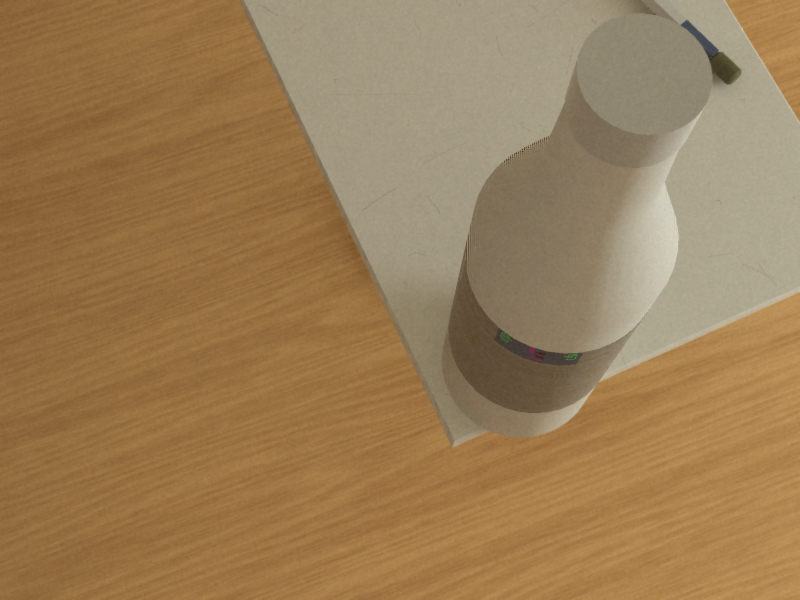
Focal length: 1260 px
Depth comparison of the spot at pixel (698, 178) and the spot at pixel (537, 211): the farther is the spot at pixel (698, 178).
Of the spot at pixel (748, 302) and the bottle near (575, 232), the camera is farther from the spot at pixel (748, 302).
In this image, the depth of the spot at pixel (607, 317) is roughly 35.2 centimetres.
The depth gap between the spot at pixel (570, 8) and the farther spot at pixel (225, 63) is 13.5 centimetres.
